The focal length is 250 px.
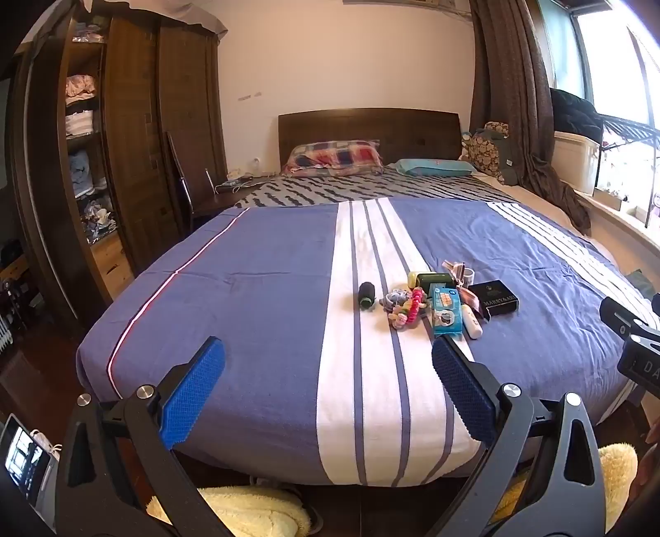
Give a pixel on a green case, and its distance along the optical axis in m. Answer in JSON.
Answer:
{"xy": [429, 281], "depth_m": 0.401}

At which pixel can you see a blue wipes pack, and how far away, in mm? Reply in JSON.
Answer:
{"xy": [446, 311], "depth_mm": 334}

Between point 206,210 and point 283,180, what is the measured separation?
0.54 m

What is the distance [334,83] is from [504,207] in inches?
62.88

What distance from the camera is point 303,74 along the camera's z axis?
5.337 feet

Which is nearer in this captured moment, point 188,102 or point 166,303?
point 166,303

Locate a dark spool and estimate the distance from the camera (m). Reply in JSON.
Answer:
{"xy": [366, 294], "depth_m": 0.404}

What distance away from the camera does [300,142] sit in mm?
1841

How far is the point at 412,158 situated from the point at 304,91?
40.47 inches

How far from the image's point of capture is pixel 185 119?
1406 millimetres

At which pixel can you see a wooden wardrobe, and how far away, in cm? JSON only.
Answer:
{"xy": [132, 157], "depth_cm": 101.9}

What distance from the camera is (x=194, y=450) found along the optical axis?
26.8 centimetres

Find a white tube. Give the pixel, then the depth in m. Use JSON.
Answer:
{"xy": [471, 322], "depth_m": 0.316}

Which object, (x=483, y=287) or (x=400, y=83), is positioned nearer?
(x=483, y=287)

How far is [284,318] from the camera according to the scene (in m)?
0.40

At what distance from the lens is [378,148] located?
71.31 inches

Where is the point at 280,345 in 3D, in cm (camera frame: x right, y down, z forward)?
(-7.2, 11.3, 34.7)

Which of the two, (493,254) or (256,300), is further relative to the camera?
(493,254)

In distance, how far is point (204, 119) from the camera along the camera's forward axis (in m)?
1.66

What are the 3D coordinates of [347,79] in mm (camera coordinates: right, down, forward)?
(135, -1485, 1628)

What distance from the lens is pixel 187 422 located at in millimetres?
68

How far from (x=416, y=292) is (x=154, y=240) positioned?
1560 mm
